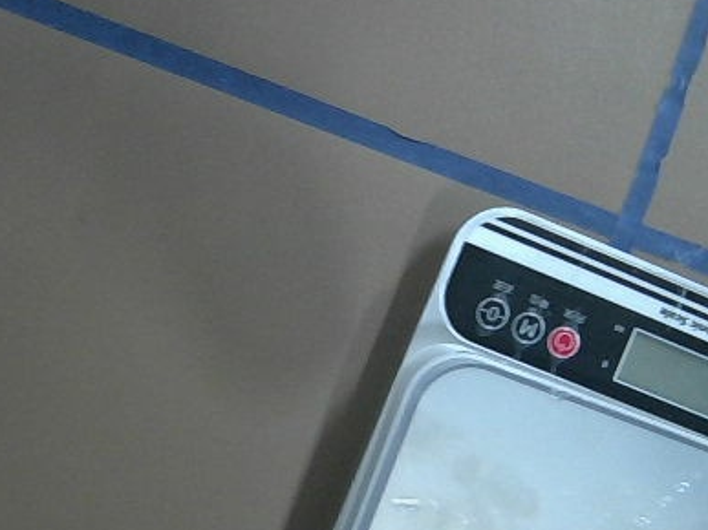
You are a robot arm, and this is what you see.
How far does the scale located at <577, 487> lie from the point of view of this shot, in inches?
11.8 inches

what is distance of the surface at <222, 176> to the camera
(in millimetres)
305 millimetres

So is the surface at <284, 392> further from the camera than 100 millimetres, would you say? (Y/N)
Y

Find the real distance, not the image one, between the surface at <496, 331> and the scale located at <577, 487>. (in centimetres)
6.2 centimetres

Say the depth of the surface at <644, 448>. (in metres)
0.307 metres

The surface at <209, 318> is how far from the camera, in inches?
12.0 inches

